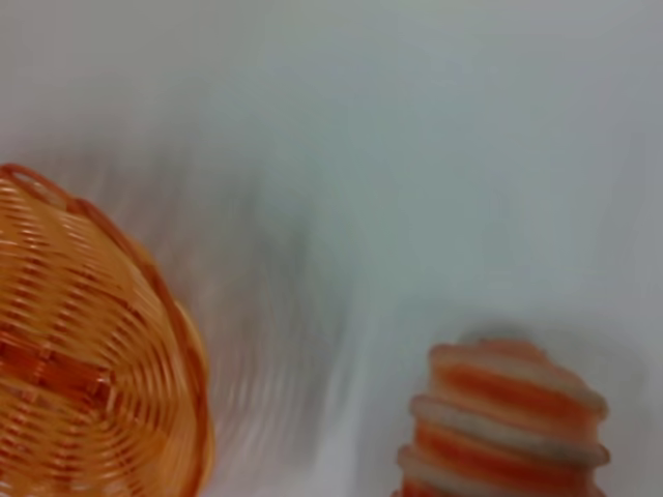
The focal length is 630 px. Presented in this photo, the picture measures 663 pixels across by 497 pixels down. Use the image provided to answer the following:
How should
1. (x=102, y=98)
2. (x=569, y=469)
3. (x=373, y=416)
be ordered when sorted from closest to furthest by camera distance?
(x=569, y=469)
(x=373, y=416)
(x=102, y=98)

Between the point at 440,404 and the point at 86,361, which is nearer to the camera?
the point at 440,404

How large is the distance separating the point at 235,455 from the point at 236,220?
0.086m

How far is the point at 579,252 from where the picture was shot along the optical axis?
8.37 inches

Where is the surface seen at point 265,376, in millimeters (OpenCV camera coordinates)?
(-26, 46, 228)

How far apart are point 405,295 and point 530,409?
0.059m

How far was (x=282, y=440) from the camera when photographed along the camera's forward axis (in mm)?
223

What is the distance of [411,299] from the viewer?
0.222 metres

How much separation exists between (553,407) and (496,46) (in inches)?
5.03

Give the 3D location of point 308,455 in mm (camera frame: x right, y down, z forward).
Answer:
(-11, 72, 221)

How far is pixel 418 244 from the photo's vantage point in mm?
224

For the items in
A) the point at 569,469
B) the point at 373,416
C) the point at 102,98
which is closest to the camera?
the point at 569,469

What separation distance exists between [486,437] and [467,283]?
55 millimetres

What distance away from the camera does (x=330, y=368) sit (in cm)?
22.4

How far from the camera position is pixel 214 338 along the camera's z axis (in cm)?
23.3

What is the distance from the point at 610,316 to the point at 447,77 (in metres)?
0.101

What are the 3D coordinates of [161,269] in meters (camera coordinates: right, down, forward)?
(-0.068, 0.008, 0.242)

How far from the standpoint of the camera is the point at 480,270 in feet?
0.716

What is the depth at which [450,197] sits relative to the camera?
224 mm

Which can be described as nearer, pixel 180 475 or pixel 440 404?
pixel 440 404

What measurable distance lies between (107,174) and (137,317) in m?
0.059

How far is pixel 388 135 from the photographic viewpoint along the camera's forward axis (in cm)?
23.1

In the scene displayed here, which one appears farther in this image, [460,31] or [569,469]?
[460,31]
